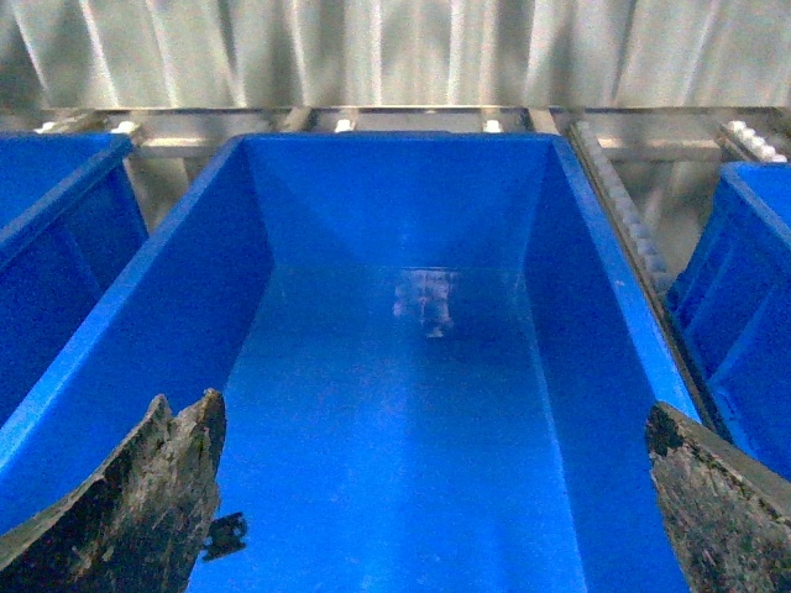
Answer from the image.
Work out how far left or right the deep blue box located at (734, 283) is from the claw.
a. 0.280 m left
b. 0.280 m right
b
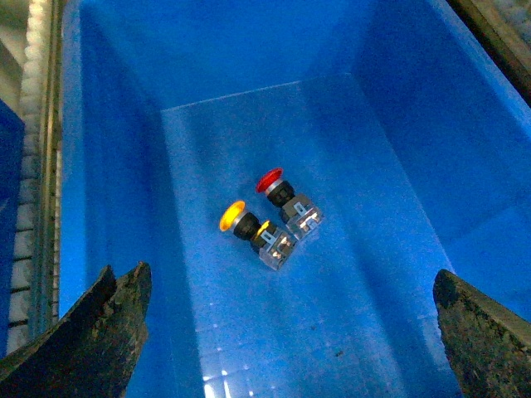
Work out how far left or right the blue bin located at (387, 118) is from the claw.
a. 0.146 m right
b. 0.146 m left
a
